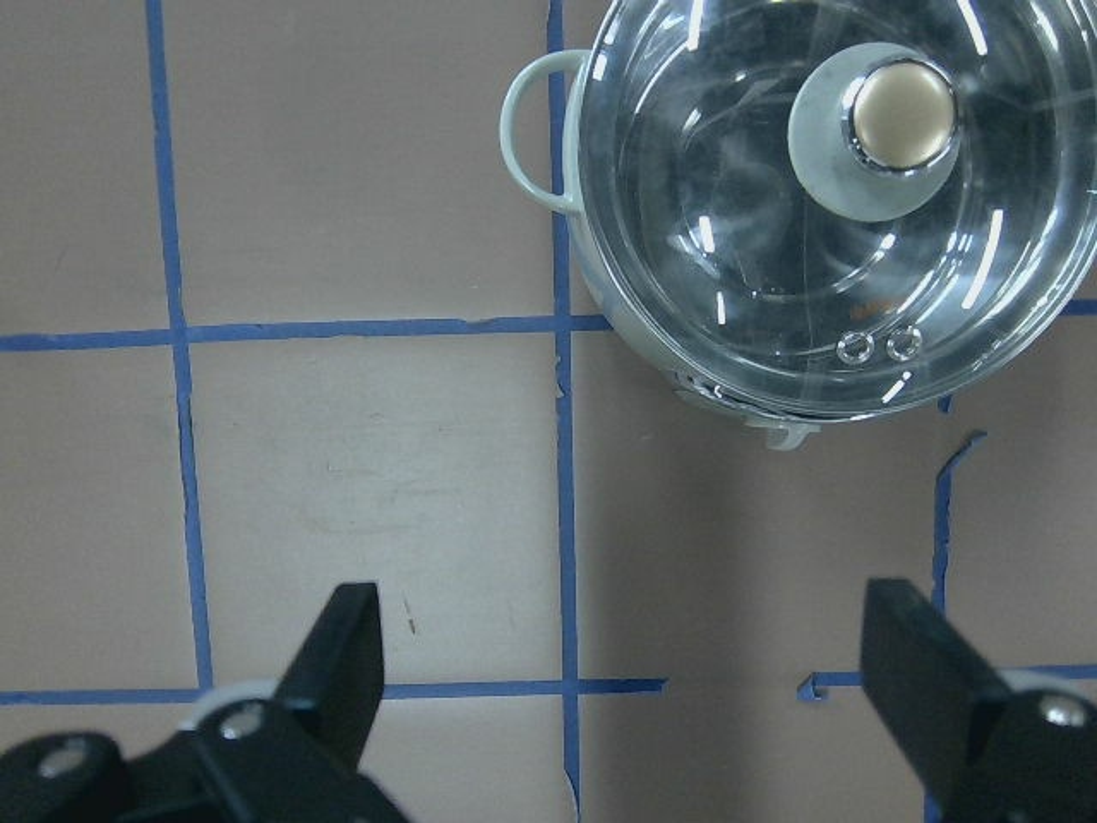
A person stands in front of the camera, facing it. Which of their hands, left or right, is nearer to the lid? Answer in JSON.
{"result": "left"}

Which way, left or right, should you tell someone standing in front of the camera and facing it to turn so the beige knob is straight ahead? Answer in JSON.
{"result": "left"}

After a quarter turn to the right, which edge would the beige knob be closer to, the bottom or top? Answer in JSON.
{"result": "bottom"}

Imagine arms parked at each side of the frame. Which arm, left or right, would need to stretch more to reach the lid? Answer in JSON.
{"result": "left"}

